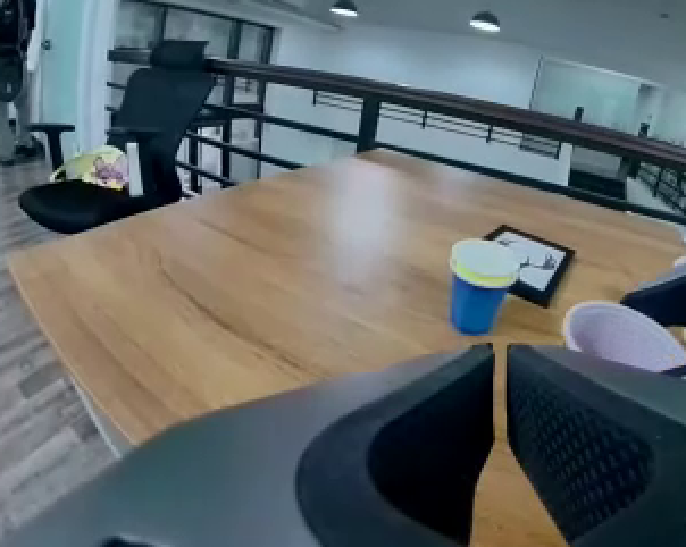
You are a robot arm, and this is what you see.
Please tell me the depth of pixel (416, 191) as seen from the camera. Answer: around 30.3 inches
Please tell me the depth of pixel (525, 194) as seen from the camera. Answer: around 32.9 inches
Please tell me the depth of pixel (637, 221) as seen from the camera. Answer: around 27.7 inches
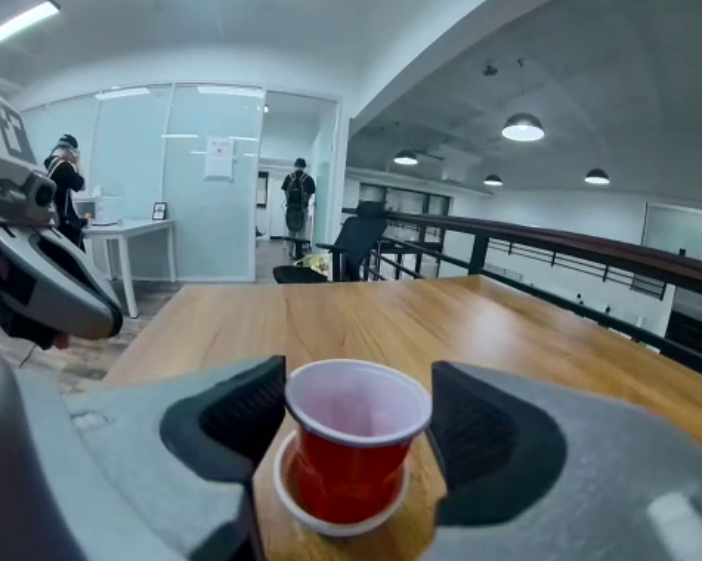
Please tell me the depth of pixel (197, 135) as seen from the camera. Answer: around 76.2 inches
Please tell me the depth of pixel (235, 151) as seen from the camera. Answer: around 84.6 inches
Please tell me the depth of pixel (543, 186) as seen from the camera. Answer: around 154.0 inches
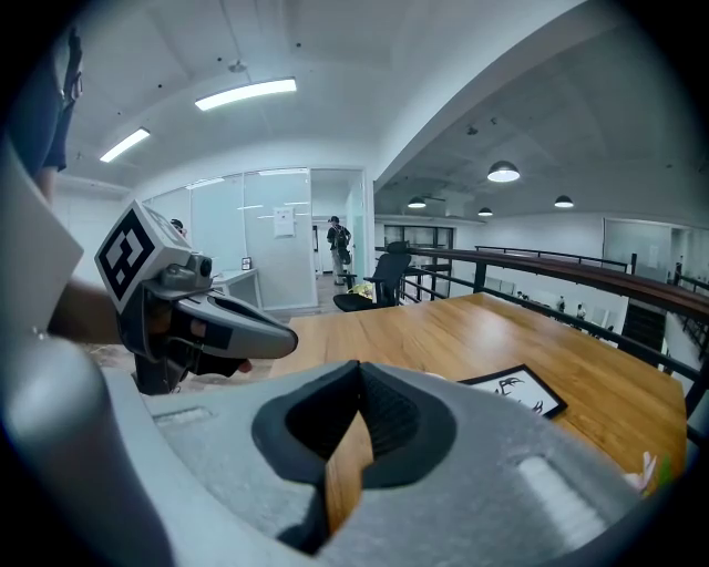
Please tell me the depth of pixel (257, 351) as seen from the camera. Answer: around 4.8 inches
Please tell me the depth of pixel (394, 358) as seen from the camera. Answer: around 15.9 inches
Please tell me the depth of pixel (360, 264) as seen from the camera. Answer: around 127.5 inches
